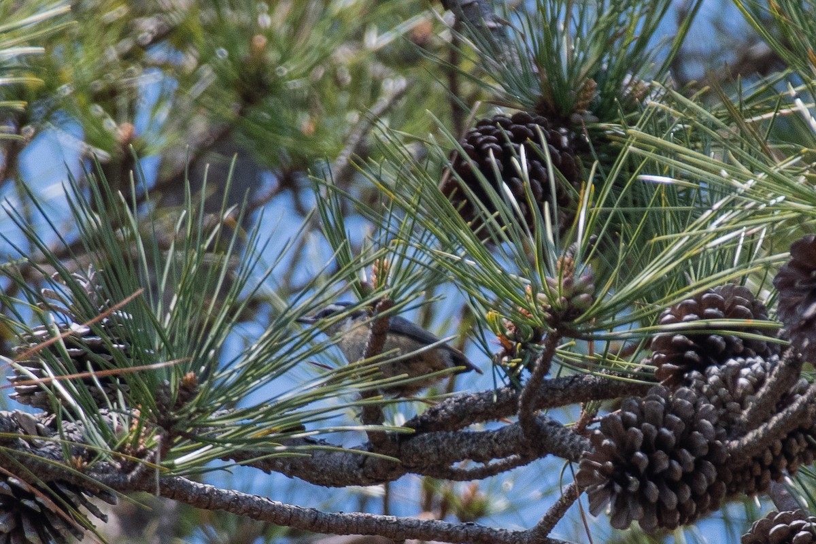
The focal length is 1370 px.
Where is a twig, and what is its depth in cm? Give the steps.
Pixel: (510, 400)
Edges: (404, 425), (649, 383)
Size in the image = sqrt((649 - 404)^2 + (425 - 383)^2) = 249 px
Real size: about 14.4 cm
Distance from the camera = focal length * real size / size in the image = 1370 * 14.4 / 249 = 79.2 cm
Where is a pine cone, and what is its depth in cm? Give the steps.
Pixel: (656, 461)
Edges: (589, 508), (717, 418)
Size in the image = sqrt((717 - 589)^2 + (508 - 418)^2) = 156 px
Real size: about 7.6 cm
Distance from the camera = focal length * real size / size in the image = 1370 * 7.6 / 156 = 66.7 cm
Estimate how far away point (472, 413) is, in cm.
80.0
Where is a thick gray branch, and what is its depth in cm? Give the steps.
Pixel: (421, 453)
Edges: (232, 458), (585, 438)
Size in the image = sqrt((585 - 232)^2 + (458 - 438)^2) = 354 px
Real size: about 20.4 cm
Distance from the camera = focal length * real size / size in the image = 1370 * 20.4 / 354 = 78.9 cm
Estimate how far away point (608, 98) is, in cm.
85.1
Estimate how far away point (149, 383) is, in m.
0.684
